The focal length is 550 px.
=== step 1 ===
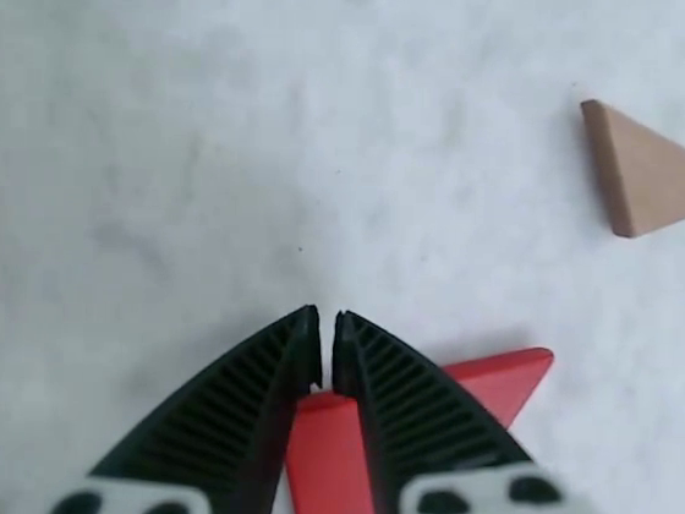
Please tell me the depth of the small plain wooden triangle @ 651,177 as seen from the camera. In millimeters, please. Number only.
126
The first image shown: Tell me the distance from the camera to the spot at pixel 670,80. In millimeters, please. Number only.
132
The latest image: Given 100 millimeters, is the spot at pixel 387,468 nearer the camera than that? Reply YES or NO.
YES
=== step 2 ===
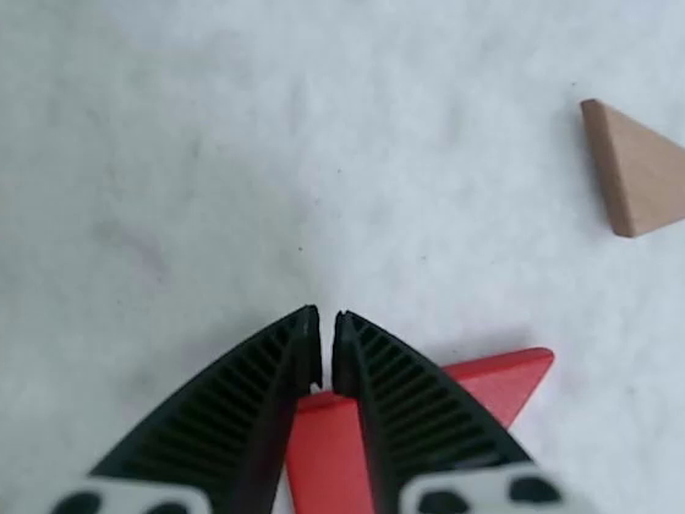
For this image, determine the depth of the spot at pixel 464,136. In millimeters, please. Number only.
129
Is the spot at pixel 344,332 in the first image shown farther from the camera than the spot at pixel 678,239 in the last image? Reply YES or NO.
NO
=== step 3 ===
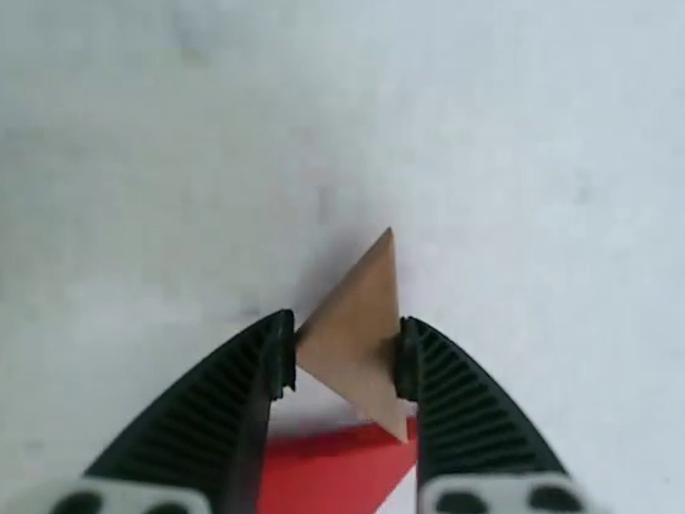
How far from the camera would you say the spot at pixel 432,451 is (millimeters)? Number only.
86
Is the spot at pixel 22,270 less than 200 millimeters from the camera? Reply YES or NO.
YES
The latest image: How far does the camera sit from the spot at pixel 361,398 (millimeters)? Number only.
121
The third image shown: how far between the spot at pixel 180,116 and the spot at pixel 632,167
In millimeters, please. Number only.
92
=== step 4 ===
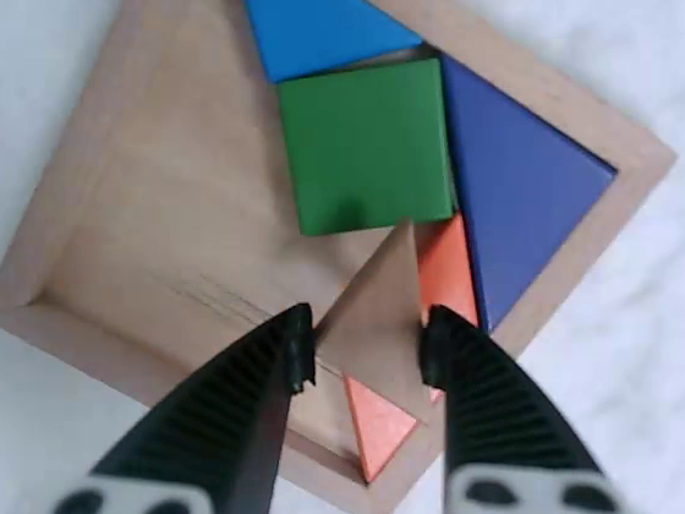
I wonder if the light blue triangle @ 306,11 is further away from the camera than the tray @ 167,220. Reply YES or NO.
NO
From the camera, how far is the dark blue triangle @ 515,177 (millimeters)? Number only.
119
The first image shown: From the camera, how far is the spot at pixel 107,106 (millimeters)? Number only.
122
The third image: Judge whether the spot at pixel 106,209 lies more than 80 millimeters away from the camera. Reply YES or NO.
YES
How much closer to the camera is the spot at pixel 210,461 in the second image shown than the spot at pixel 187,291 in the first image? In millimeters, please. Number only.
42
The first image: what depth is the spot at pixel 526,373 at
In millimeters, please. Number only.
128
